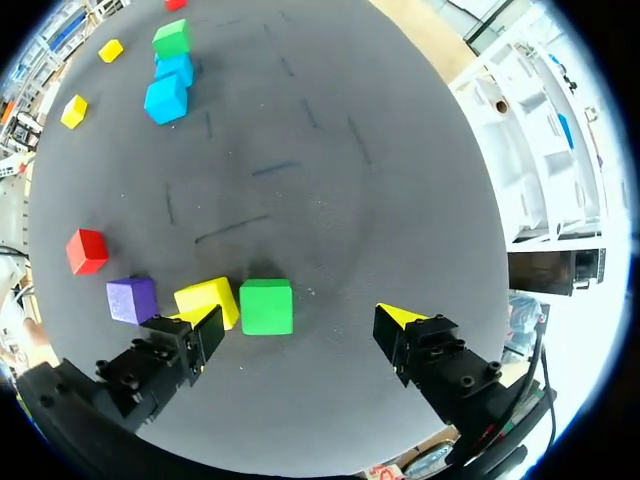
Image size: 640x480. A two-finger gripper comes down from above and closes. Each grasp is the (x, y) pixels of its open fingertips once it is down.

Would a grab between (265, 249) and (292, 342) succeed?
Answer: Yes

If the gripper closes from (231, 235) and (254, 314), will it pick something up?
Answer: No

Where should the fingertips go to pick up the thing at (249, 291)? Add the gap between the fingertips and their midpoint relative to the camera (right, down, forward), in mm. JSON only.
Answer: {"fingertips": [[247, 243], [290, 348]], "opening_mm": 81, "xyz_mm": [-26, 45, 137]}

